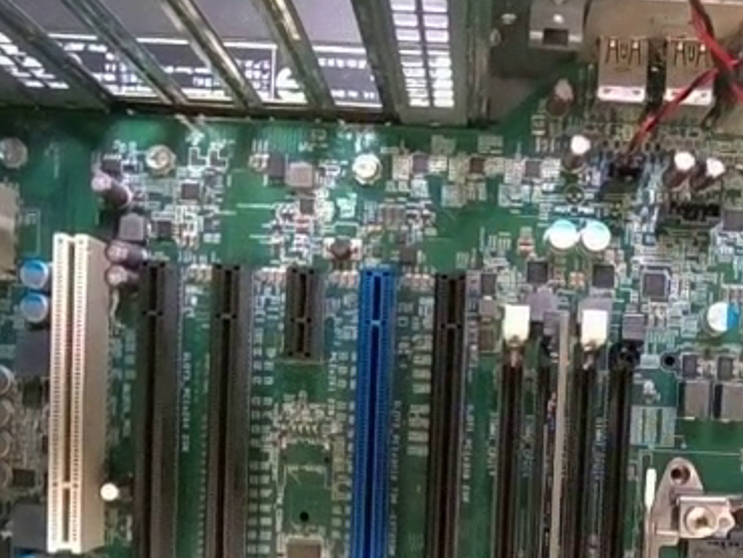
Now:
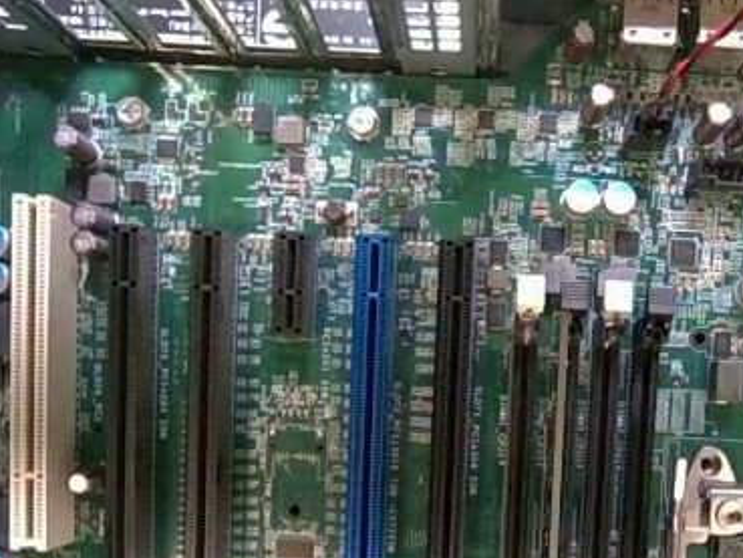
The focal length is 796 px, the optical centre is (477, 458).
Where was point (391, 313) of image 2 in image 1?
[392, 338]
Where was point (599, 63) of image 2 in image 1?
[577, 115]
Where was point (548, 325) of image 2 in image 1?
[533, 349]
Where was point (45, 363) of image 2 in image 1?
[81, 384]
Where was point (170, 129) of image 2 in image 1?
[193, 174]
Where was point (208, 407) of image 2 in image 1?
[226, 424]
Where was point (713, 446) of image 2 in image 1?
[682, 457]
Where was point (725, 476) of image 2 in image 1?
[694, 484]
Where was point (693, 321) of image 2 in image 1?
[663, 345]
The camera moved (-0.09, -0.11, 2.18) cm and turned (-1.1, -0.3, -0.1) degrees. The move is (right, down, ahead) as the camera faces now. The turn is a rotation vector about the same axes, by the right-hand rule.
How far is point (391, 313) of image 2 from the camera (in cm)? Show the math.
Match in image 1: (392, 338)
Lens distortion: small
Without the rotation = (392, 338) rotated by (1.1, 0.3, 0.1) degrees = (396, 322)
Shift in y = 322 − 313 = 9 px, too small to triangulate
Depth by eye ≈ 20.0 cm
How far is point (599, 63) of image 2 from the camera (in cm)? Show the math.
Match in image 1: (577, 115)
Lens distortion: small
Without the rotation = (577, 115) rotated by (1.1, 0.3, 0.1) degrees = (583, 97)
Shift in y = 97 − 63 = 34 px
Pixels from centre = 97 − 458 = -361 px
Depth = (focal length × move down − pixels from centre × move ahead) ÷ shift = (796 × (-0.11) − (-361) × 2.18) ÷ 34 = (-87.56 − (-786.98)) ÷ 34 = 699.42 ÷ 34 = 20.6 cm
